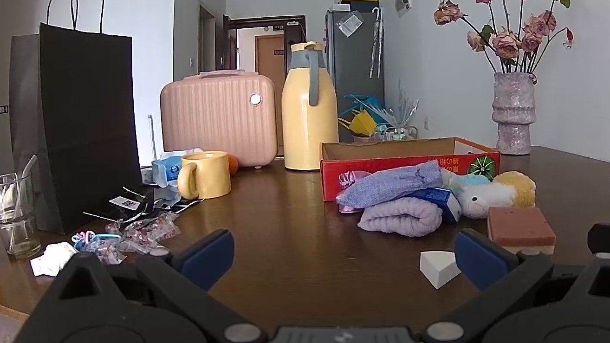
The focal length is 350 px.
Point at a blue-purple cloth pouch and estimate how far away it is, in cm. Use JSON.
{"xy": [392, 186], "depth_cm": 44.3}
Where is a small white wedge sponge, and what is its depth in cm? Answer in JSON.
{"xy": [437, 268], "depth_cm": 30.4}
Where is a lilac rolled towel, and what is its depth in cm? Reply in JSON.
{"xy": [401, 217], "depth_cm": 43.0}
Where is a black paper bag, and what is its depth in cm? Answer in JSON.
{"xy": [86, 132], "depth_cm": 46.9}
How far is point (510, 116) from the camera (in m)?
0.925
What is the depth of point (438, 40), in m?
2.034
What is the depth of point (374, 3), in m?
3.475
